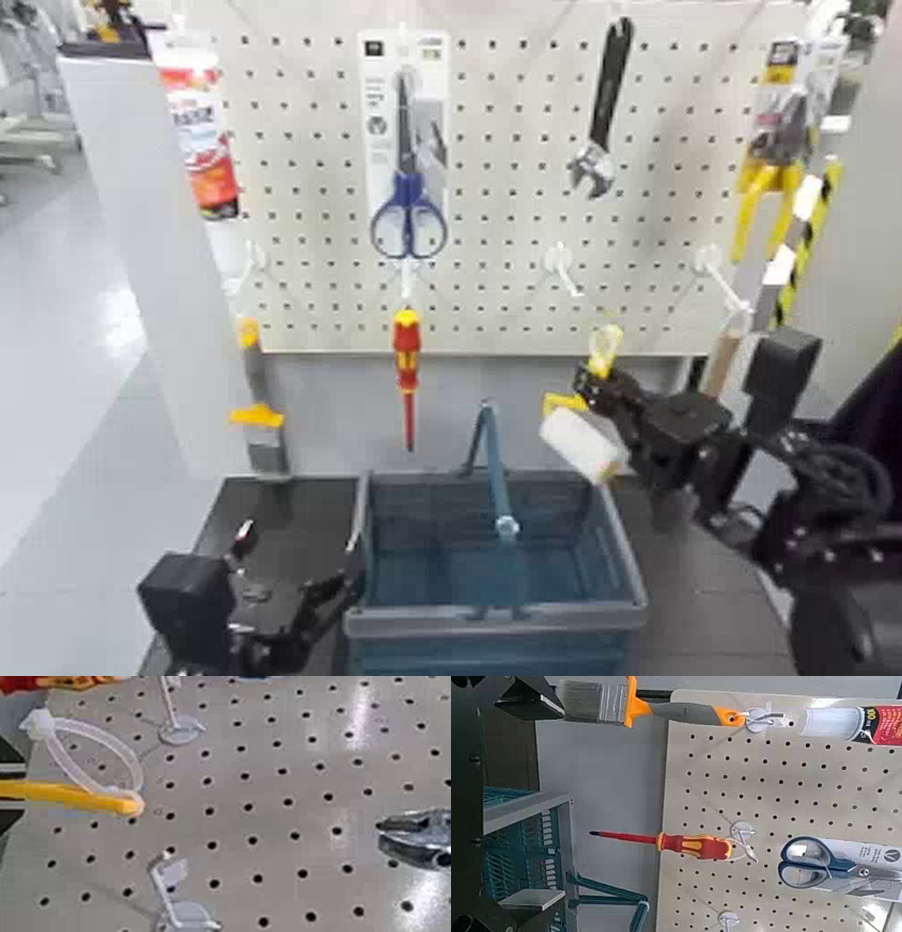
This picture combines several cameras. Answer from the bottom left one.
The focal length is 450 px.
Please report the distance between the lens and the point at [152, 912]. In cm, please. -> 28.8 cm.
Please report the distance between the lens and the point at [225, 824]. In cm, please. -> 32.2 cm.
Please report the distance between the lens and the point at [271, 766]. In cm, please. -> 35.0 cm.
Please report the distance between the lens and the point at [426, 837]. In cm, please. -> 19.5 cm.
